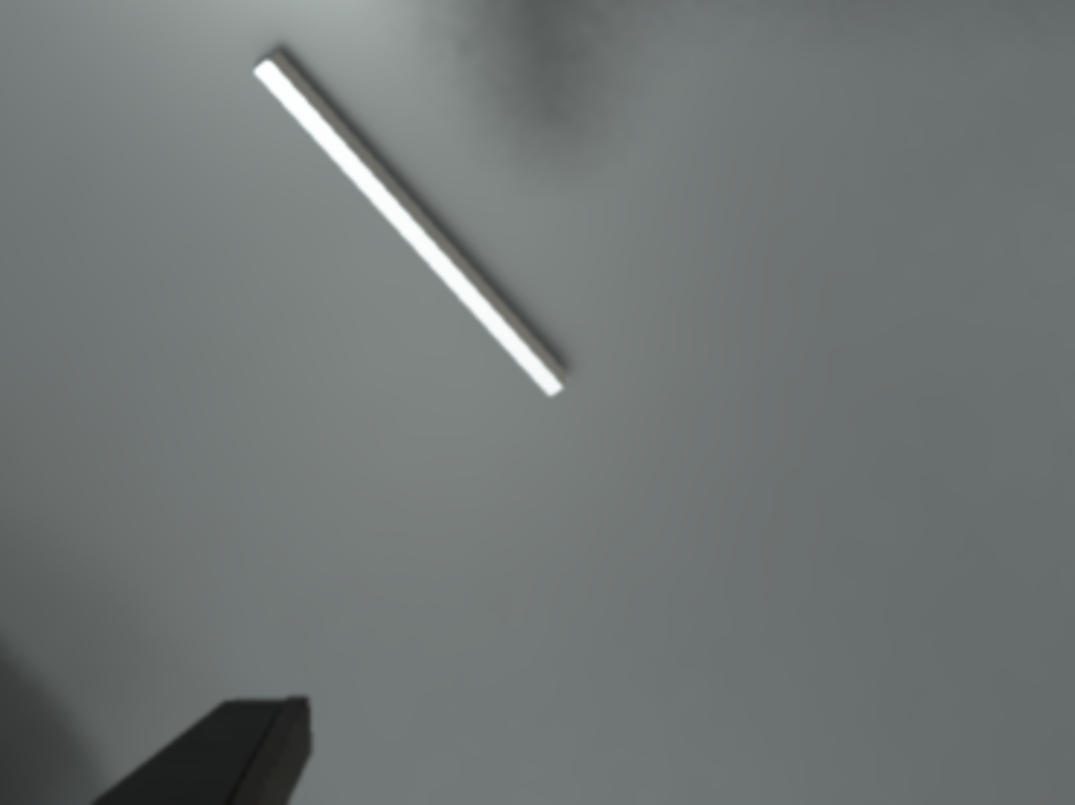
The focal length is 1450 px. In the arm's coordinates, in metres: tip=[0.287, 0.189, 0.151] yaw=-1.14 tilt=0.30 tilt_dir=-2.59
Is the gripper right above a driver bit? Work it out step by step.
Driver bit: pixel (408, 219)
Where the gripper would land: (731, 221)
Offset right in the image ~ -0.047 m
Offset up in the image ~ 0.002 m
Image right, in the arm's axes = (cos(yaw), sin(yaw)) = (cos(-1.14), sin(-1.14)) = (0.418, -0.909)
Image up, in the arm's axes = (-sin(yaw), cos(yaw)) = (0.909, 0.418)
Move = offset right * image right + offset up * image up = -0.047 * (0.418, -0.909) + 0.002 * (0.909, 0.418) = (-0.018, 0.044) m
Goal = tip + move = (0.287, 0.189) + (-0.018, 0.044) = (0.269, 0.233) m
Length of the move = sqrt((-0.018)**2 + 0.044**2) = 0.048 m
Lined up (within 0.02 m)? 0.048 >= 0.02, so no
